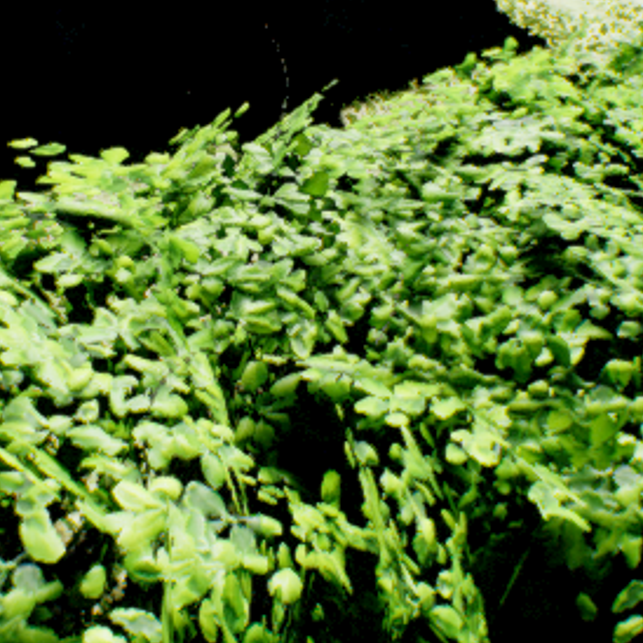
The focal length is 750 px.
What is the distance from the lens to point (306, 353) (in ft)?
7.94

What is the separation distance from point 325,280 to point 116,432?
1.23 metres

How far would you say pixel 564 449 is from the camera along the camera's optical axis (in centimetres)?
223

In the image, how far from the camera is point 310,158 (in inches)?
133

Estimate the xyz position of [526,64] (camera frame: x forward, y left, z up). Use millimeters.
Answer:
(4047, -1109, 1407)

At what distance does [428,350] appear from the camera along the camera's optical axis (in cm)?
237

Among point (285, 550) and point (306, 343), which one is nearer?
point (285, 550)

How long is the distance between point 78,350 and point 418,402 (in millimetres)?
961

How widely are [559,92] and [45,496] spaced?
3.52 metres

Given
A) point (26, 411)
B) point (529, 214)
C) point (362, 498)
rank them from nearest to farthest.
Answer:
point (26, 411) < point (362, 498) < point (529, 214)

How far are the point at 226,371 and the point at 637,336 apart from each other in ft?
5.98

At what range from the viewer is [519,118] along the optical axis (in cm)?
401

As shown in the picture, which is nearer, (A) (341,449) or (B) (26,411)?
(B) (26,411)

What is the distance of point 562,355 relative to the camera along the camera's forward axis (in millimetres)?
2433

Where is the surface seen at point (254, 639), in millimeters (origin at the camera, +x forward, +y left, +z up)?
(1767, 156, -664)

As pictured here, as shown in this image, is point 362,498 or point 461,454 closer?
point 461,454

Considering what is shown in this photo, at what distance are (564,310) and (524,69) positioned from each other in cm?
212

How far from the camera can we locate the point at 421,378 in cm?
238

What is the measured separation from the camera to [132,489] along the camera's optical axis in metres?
1.76

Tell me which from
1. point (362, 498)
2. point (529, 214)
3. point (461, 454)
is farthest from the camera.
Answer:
point (529, 214)

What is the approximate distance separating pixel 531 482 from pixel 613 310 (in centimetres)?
146

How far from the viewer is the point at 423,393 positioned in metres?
2.31

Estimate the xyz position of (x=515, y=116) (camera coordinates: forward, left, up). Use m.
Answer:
(3.96, -1.01, 1.10)
